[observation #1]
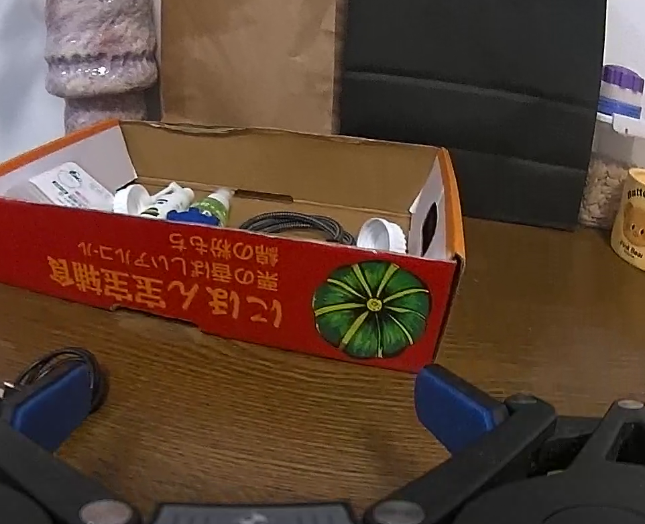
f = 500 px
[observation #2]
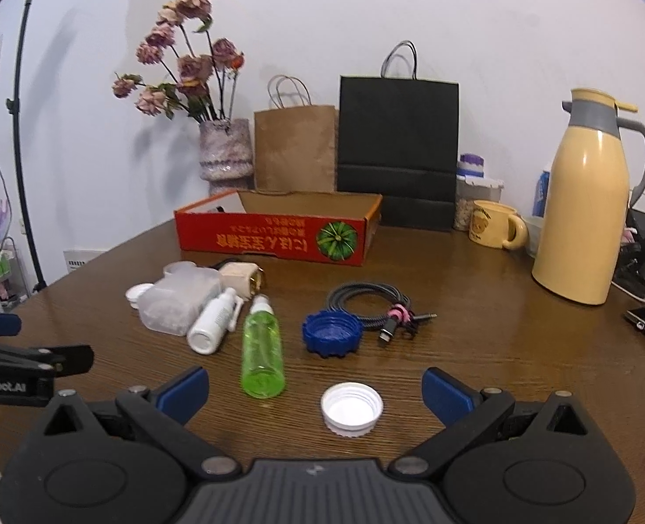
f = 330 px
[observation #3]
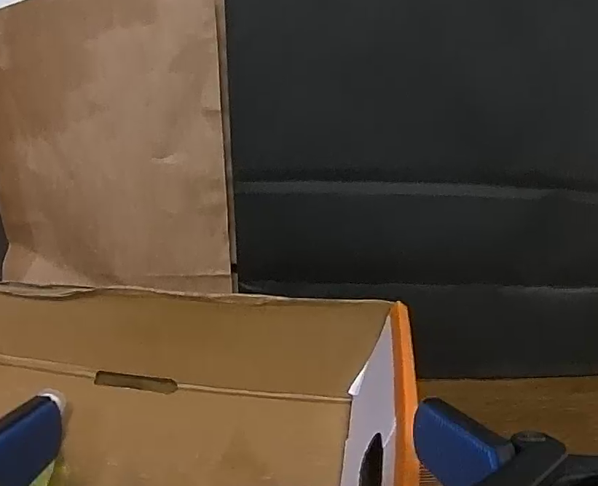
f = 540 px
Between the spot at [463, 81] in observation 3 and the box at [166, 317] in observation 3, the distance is 22.4 cm.
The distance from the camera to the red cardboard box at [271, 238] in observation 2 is 49.9 cm.
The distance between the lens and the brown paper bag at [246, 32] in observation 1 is 48.8 cm.
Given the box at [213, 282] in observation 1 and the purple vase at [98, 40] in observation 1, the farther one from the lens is the purple vase.
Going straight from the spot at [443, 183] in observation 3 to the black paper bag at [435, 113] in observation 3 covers 4.2 cm.
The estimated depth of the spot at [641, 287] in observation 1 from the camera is 38.1 cm.
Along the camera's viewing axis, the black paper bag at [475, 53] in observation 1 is 42.7 cm out.
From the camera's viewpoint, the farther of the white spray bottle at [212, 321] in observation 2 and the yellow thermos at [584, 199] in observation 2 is the yellow thermos.
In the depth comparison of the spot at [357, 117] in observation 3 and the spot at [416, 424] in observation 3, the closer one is the spot at [416, 424] in observation 3.
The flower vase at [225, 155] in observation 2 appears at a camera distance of 72.4 cm.
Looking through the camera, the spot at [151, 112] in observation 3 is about 35.4 cm away.
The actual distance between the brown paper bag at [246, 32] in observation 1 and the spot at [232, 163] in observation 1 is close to 14.7 cm.
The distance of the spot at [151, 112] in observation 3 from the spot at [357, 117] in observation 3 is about 14.4 cm.
